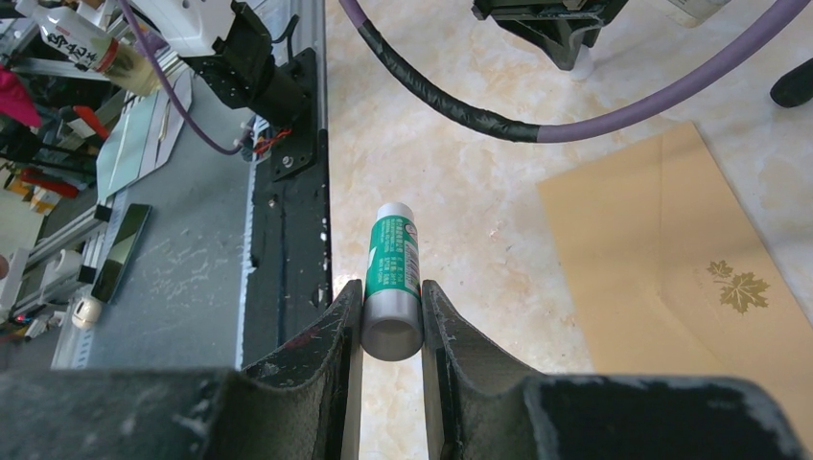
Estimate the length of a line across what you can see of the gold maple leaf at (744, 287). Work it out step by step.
Physical size ≈ 2.3 cm
Edges: (742, 313), (746, 273)
Size in the image = √((746 - 742)² + (313 - 273)²) = 40 px
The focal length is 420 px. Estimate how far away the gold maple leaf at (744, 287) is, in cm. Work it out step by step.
Depth = focal length · physical size / size in the image = 420 · 2.3 / 40 = 24.1 cm
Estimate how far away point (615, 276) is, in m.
0.27
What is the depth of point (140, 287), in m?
0.60
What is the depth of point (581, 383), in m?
0.03
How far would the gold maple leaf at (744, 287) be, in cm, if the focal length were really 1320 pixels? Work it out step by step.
Depth = focal length · physical size / size in the image = 1320 · 2.3 / 40 = 75.9 cm
